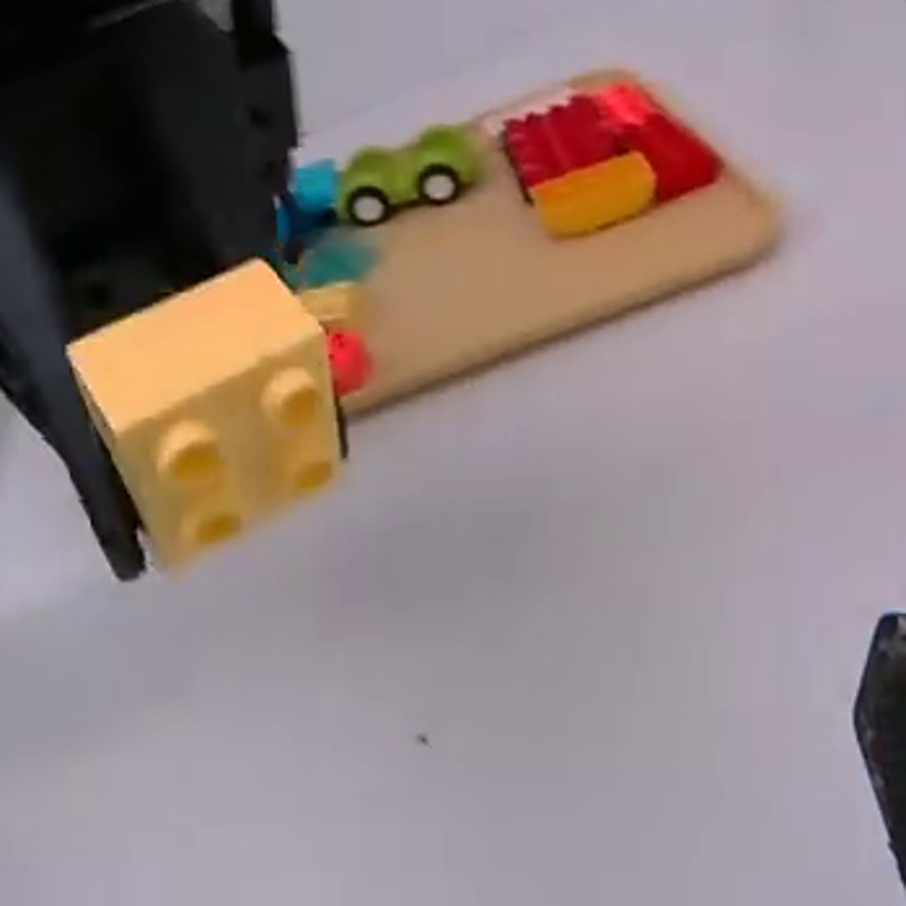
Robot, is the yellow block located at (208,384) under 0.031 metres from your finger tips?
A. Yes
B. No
B.
